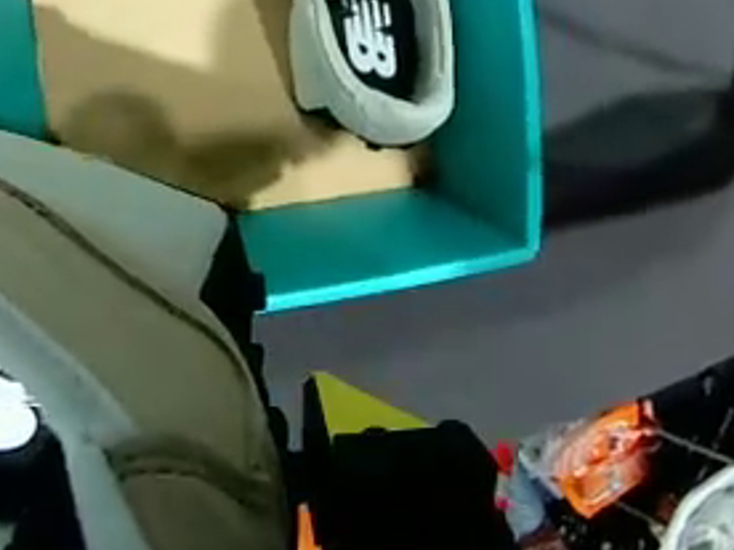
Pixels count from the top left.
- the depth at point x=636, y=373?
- It's roughly 554 millimeters from the lens.
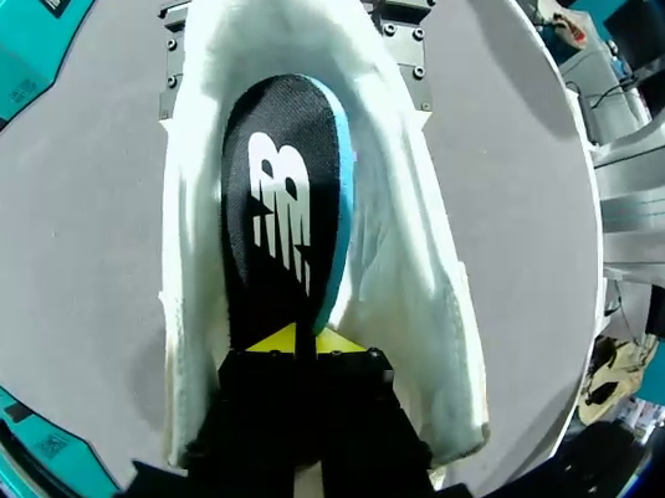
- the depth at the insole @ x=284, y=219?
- It's roughly 102 millimeters from the lens.
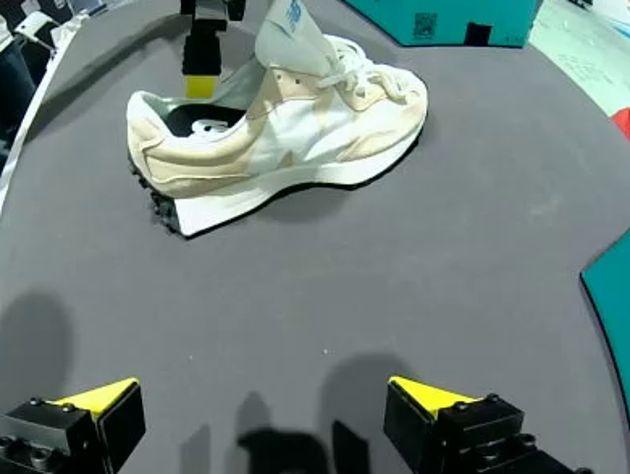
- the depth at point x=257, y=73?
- It's roughly 261 millimeters from the lens.
